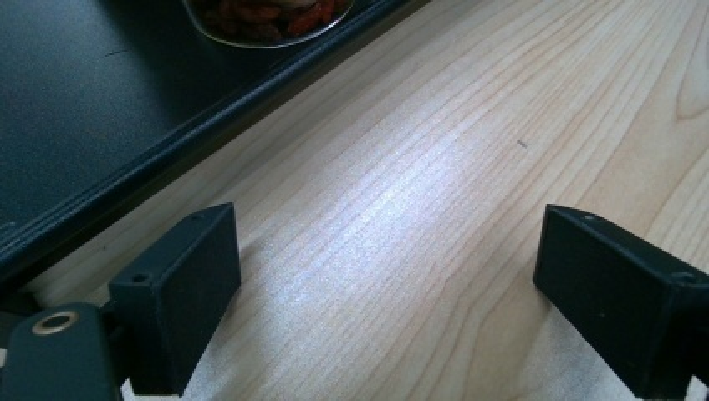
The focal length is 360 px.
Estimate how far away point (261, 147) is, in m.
0.123
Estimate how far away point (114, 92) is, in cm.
12.1
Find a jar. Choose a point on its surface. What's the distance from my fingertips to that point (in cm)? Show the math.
Where the fingertips would meet: at (385, 224), depth ≈ 11.4 cm
Jar: at (261, 24), depth ≈ 12.2 cm
Ahead = object depth - fingertip depth = 12.2 - 11.4 = 0.8 cm
Right of the fingertips ≈ -4.1 cm
Down from the fingertips ≈ -6.7 cm
Total distance = sqrt(ahead^2 + right^2 + down^2) = sqrt(0.8^2 + (-4.1)^2 + (-6.7)^2) = 7.9 cm
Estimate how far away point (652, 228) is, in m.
0.108
